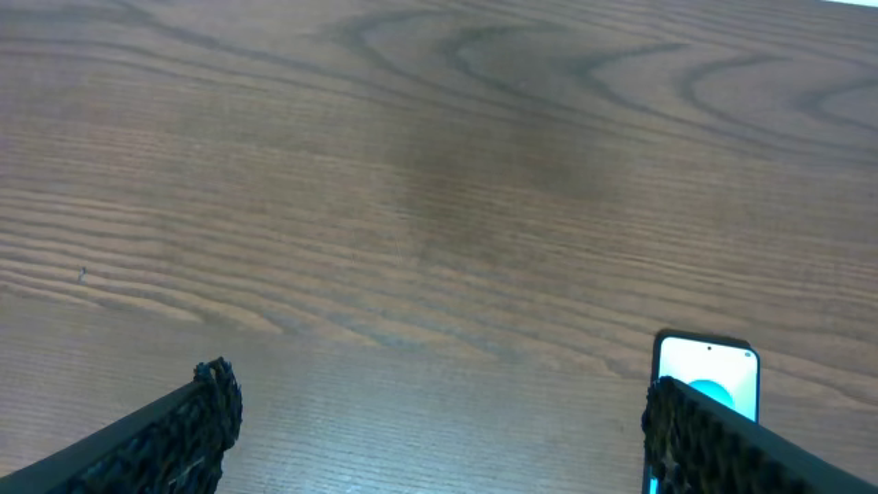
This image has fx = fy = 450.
Input: Tell me if the phone is further right than the fingers.
Output: yep
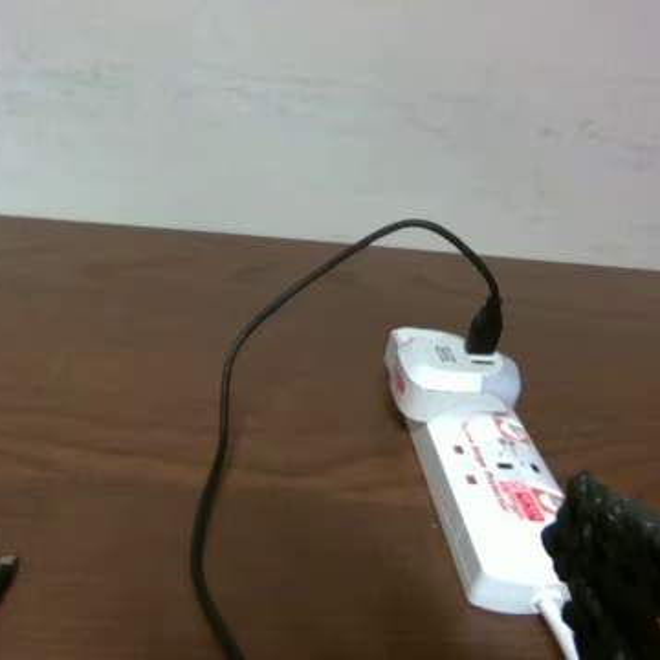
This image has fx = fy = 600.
Input: Tell me if the white adapter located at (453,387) is further right than the fingers.
Output: yep
